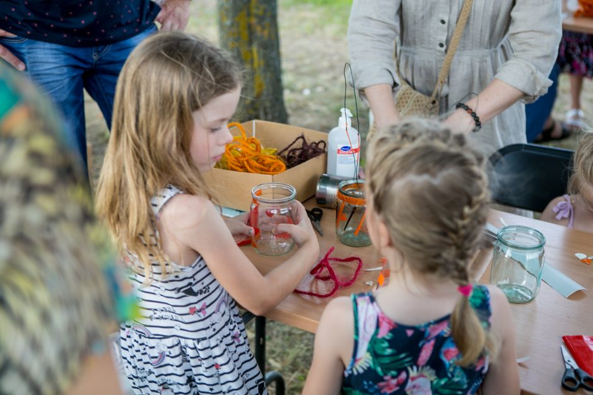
What is the direct line distance between the red yarn @ (331, 274) and the cardboard box @ (245, 182) (feet)? A rough figure will do. Answer in JSON.
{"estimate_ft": 1}
